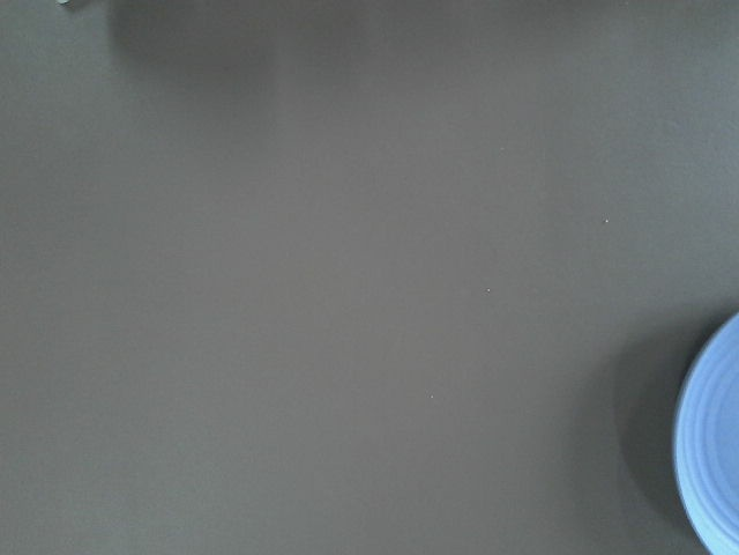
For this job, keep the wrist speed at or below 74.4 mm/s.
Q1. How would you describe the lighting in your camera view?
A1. Dim, with soft shadows

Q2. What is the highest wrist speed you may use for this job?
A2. The highest wrist speed you may use is 74.4 mm/s.

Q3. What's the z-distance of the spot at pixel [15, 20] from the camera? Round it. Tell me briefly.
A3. Maybe 38 centimetres.

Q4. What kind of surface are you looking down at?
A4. You are looking at a plain, smooth, dark grey surface with a few tiny pale specks.

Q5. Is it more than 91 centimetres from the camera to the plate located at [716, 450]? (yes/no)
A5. no

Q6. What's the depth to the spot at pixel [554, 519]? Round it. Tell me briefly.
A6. About 38 centimetres from the camera.

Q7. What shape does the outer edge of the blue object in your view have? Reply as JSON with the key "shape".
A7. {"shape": "round"}

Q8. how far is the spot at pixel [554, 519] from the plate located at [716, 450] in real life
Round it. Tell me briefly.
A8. They're about 12 centimetres apart.

